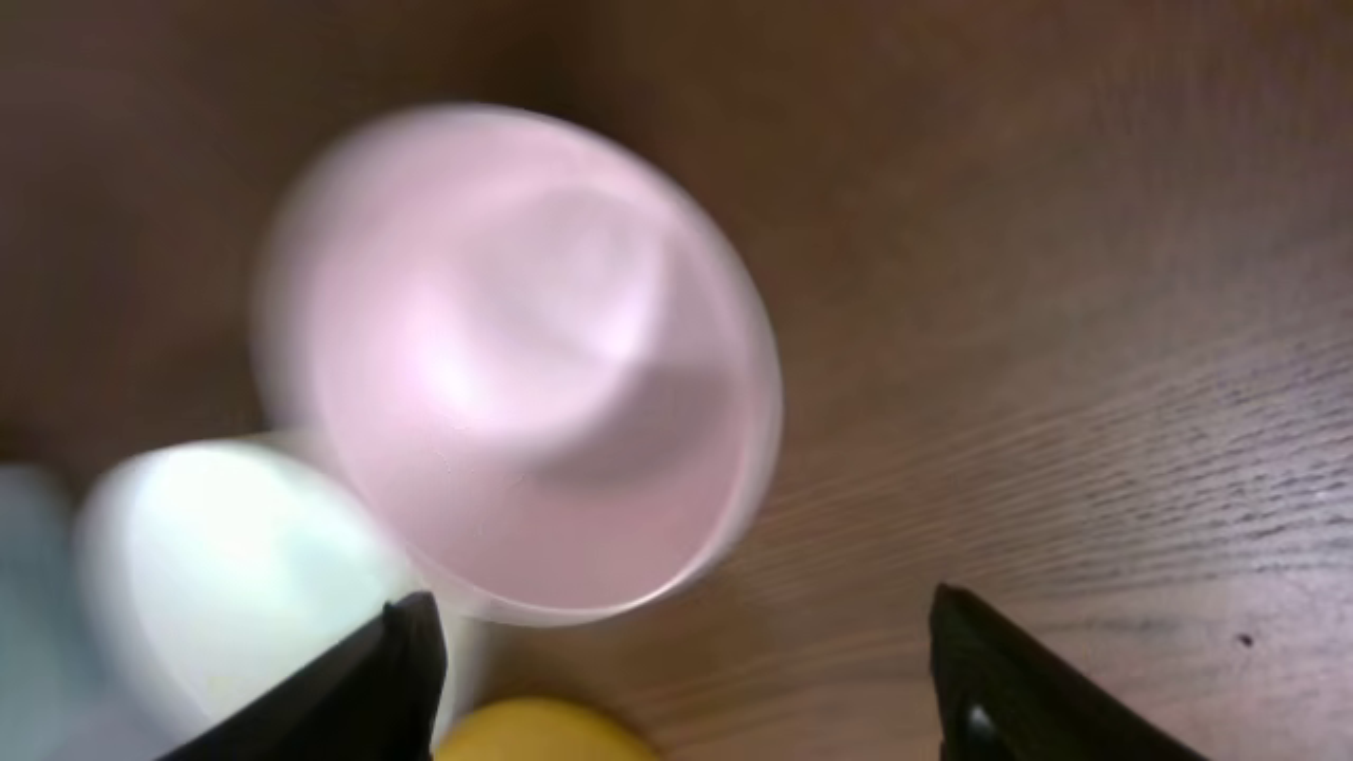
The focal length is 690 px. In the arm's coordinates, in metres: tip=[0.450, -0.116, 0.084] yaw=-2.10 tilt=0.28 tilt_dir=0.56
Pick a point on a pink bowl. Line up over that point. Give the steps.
Pink bowl: pixel (519, 362)
Spot straight below the gripper: (761, 402)
Error right in the image ~ -0.071 m
Error up in the image ~ 0.006 m
Image right, in the arm's axes = (cos(yaw), sin(yaw)) = (cos(-2.10), sin(-2.10)) = (-0.505, -0.863)
Image up, in the arm's axes = (-sin(yaw), cos(yaw)) = (0.863, -0.505)
Move = error right * image right + error up * image up = -0.071 * (-0.505, -0.863) + 0.006 * (0.863, -0.505) = (0.041, 0.058) m
Target = tip + move = (0.450, -0.116) + (0.041, 0.058) = (0.491, -0.058) m
Distance to move = sqrt(0.041**2 + 0.058**2) = 0.071 m
Lined up before the move (within 0.02 m)? 0.071 >= 0.02, so no
